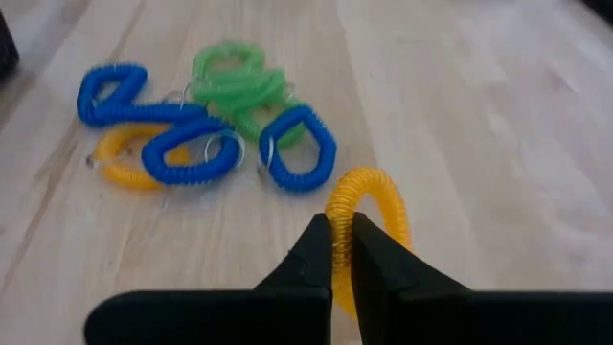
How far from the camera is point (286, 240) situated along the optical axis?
0.17 m

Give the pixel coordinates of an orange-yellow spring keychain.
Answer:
(369, 203)

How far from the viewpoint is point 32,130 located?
192 mm

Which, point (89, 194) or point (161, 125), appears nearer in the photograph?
point (89, 194)

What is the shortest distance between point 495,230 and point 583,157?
0.11 metres

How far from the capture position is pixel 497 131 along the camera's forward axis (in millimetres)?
226

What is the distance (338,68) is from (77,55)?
205 mm

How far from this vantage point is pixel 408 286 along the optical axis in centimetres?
5.9

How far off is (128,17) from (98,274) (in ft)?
0.76

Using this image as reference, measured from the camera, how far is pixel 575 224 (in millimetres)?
185

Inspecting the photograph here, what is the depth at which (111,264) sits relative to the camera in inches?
5.89

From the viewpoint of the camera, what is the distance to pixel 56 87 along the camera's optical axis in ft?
0.70

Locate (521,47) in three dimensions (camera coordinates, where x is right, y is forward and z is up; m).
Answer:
(0.208, 0.298, 0.123)

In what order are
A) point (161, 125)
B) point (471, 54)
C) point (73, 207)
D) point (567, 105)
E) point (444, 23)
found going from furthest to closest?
point (444, 23) > point (471, 54) > point (567, 105) > point (161, 125) > point (73, 207)

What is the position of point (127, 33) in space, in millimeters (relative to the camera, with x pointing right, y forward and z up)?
(-152, 259, 119)

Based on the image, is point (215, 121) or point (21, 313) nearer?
point (21, 313)

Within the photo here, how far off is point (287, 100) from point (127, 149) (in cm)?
10.8

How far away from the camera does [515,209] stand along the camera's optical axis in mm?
188
